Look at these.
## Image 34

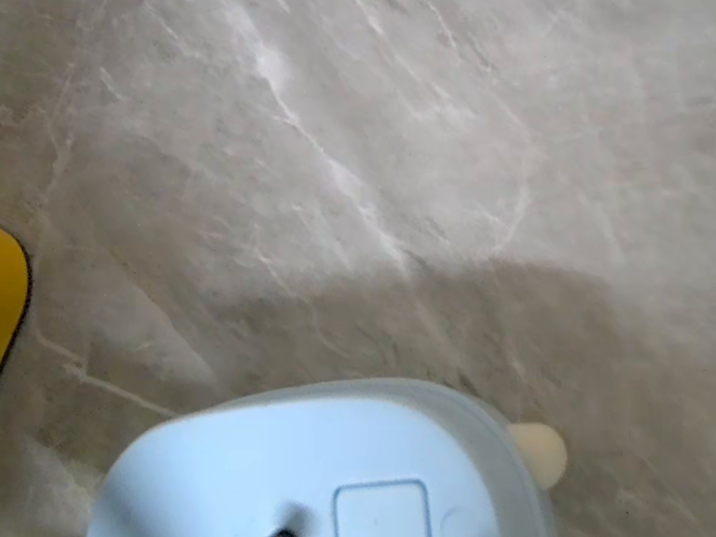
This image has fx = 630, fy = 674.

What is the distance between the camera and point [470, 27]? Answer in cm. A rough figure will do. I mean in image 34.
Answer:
15
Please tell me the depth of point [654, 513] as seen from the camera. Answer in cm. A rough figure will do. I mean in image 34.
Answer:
12
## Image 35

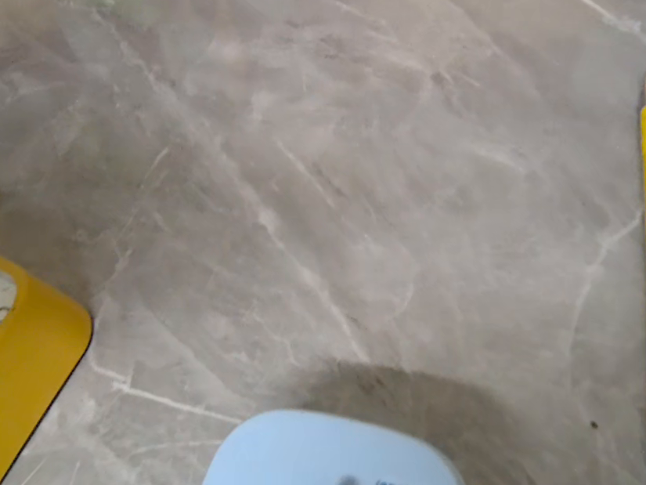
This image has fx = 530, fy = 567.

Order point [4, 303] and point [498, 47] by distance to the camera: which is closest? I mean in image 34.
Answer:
point [498, 47]
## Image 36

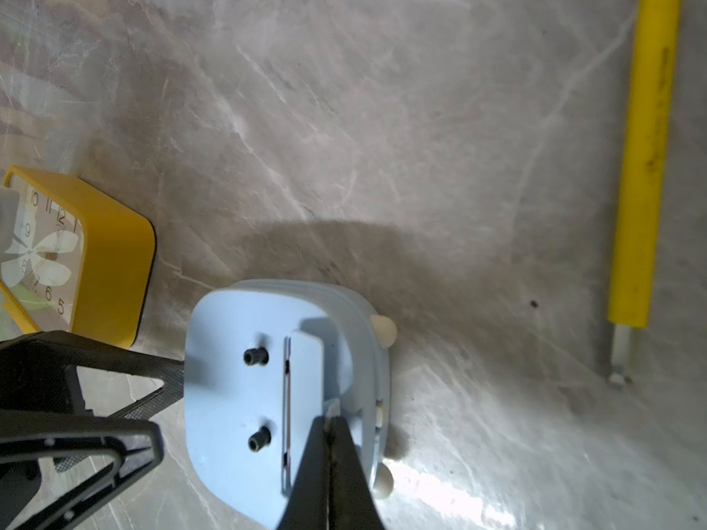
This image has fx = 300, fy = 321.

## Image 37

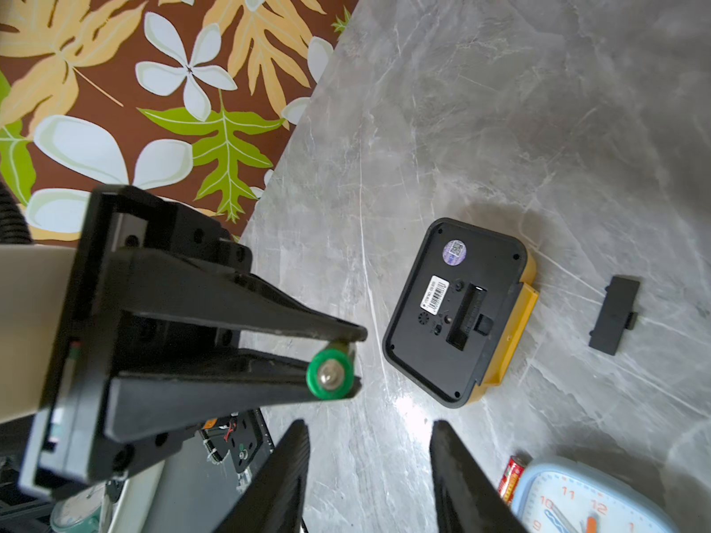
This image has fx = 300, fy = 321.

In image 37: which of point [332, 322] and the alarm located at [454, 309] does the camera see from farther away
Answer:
alarm located at [454, 309]
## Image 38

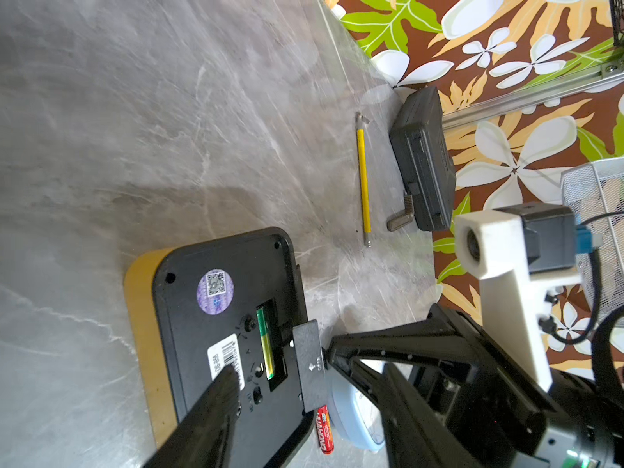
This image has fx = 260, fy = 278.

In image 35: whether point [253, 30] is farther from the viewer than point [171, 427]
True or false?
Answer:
True
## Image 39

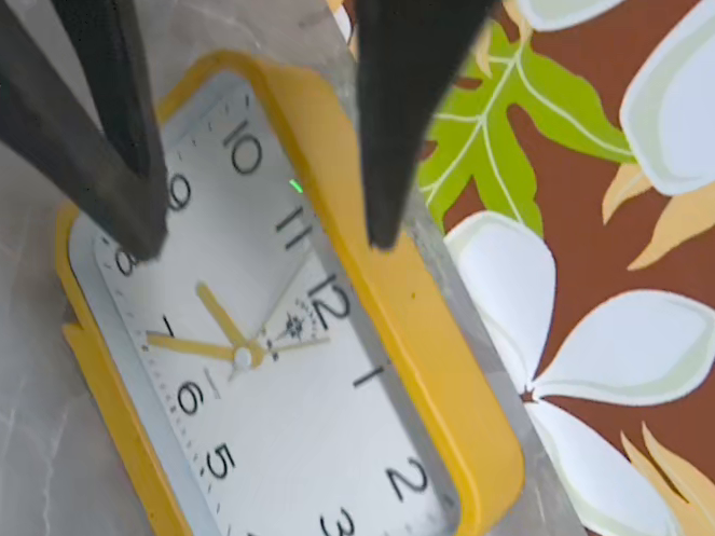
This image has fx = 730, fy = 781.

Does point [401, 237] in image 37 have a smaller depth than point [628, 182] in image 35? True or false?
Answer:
False
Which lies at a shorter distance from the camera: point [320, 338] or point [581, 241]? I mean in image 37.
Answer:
point [320, 338]
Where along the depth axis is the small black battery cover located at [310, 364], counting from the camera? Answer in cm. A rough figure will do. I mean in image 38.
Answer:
17
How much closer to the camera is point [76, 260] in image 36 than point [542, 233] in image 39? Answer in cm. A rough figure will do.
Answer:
32
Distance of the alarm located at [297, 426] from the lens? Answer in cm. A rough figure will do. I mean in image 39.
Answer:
20
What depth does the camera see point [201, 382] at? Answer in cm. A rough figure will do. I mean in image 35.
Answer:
23
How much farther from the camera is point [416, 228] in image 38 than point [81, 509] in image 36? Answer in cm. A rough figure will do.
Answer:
49
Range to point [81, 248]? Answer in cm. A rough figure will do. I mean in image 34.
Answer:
20
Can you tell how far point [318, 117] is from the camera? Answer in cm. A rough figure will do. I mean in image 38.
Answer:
31
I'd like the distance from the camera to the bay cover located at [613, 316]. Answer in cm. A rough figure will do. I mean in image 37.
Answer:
22
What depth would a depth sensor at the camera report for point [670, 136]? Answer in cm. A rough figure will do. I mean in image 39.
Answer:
47
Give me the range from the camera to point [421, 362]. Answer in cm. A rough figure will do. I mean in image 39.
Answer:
18
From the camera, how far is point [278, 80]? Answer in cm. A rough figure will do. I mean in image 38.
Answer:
26
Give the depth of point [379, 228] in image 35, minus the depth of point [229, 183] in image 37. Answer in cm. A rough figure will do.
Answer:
-40
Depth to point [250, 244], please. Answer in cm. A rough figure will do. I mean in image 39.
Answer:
20
